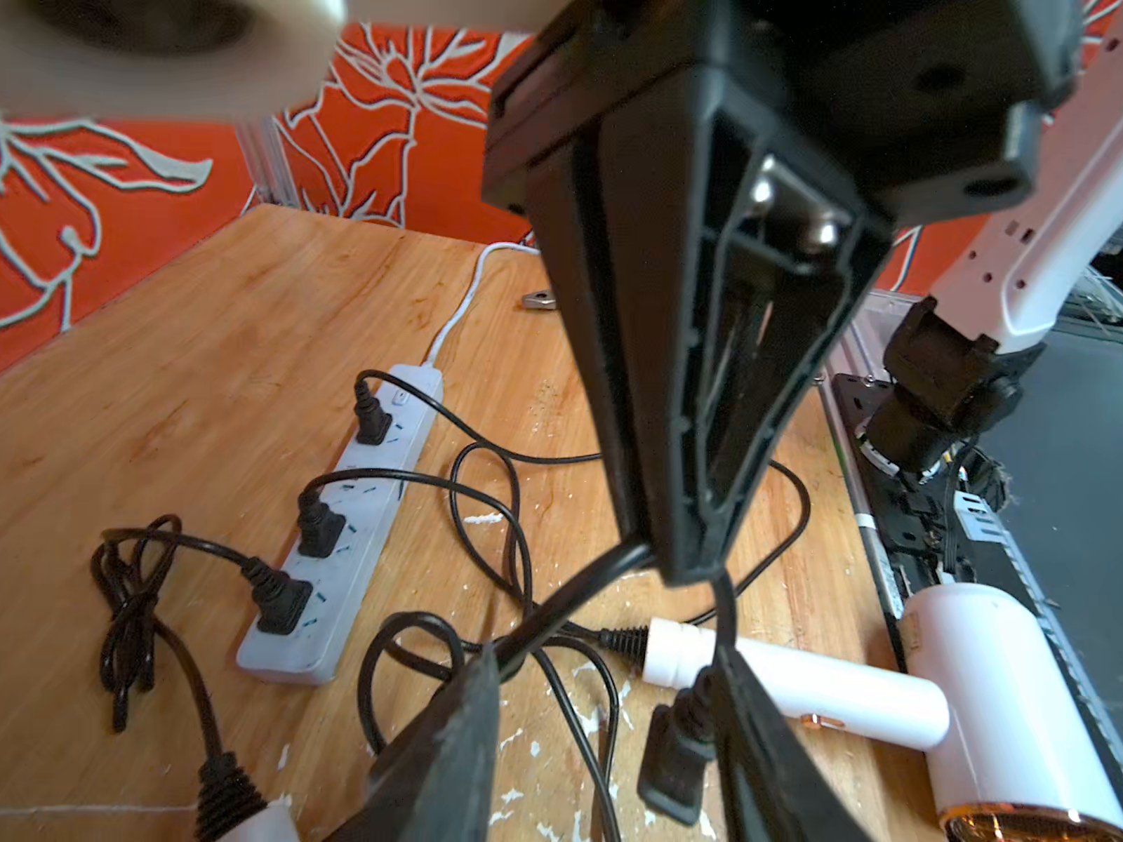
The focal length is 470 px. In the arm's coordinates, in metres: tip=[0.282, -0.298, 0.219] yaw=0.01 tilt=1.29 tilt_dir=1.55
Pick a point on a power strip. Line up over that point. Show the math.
Power strip: at (292, 653)
Going straight down, the gripper lands at: (569, 835)
Gap right in the picture ≈ -0.151 m
Gap up in the picture ≈ 0.065 m
Picture right, in the arm's axes = (cos(yaw), sin(yaw)) = (cos(0.01), sin(0.01)) = (1.000, 0.010)
Picture up, in the arm's axes = (-sin(yaw), cos(yaw)) = (-0.010, 1.000)
Move = gap right × picture right + gap up × picture up = -0.151 × (1.000, 0.010) + 0.065 × (-0.010, 1.000) = (-0.152, 0.063) m
Goal = tip + move = (0.282, -0.298) + (-0.152, 0.063) = (0.130, -0.235) m
Distance to move = √((-0.152)² + 0.063²) = 0.165 m
Already lined up (within 0.02 m)? 0.165 ≥ 0.02, so no
